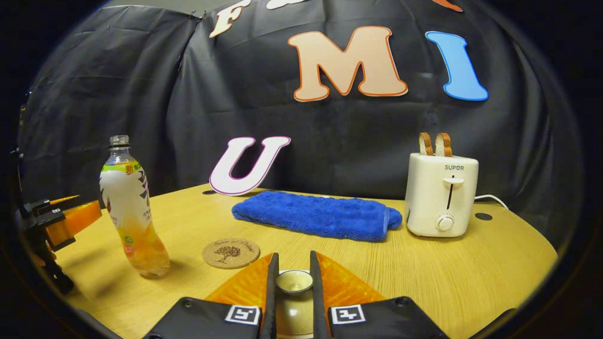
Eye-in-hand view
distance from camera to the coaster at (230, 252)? 0.286 metres
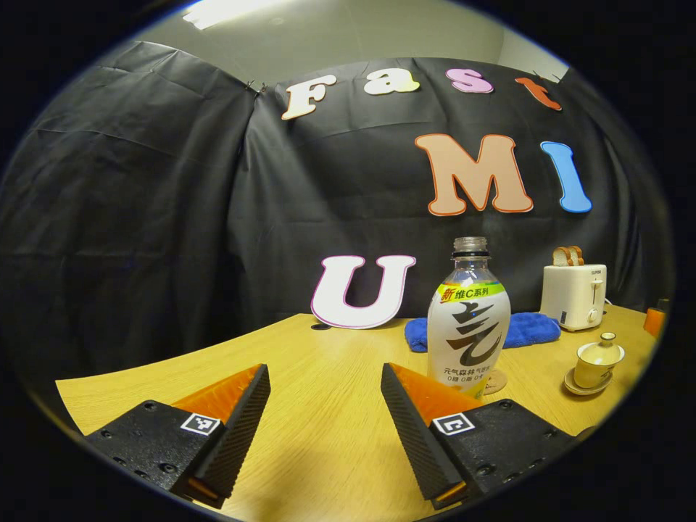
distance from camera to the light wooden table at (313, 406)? 0.252 metres
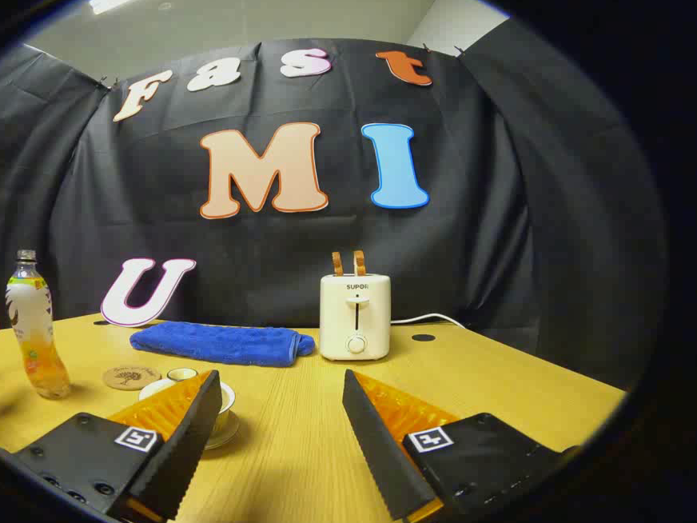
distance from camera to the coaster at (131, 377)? 0.254 metres
